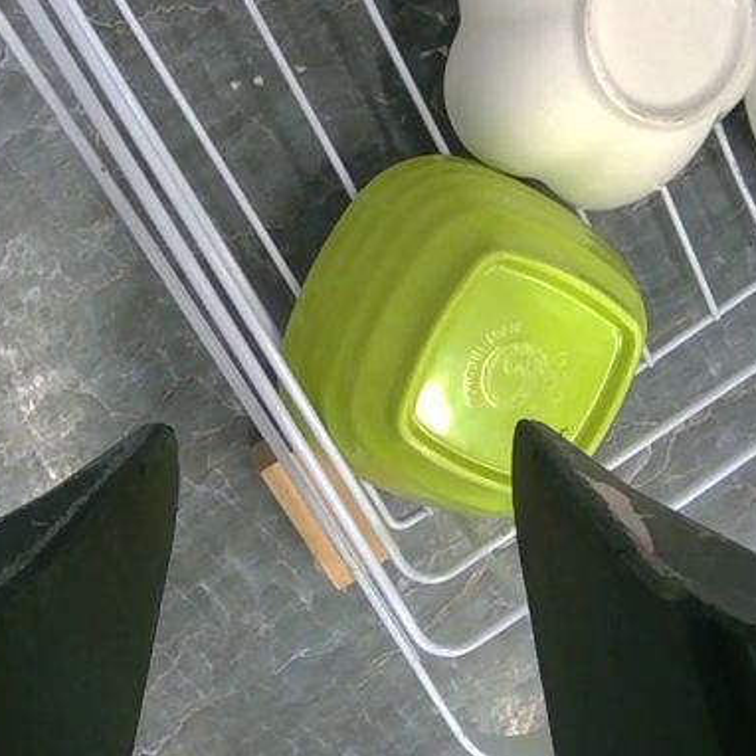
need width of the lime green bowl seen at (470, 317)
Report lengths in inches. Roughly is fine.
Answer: I'd say 4 inches.
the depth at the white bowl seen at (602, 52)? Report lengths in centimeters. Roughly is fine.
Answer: Its depth is about 22 centimeters.
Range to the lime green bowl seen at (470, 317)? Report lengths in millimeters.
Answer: Estimated at 217 millimeters.
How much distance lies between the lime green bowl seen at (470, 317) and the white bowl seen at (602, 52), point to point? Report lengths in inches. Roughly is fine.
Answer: Approximately 3 inches.
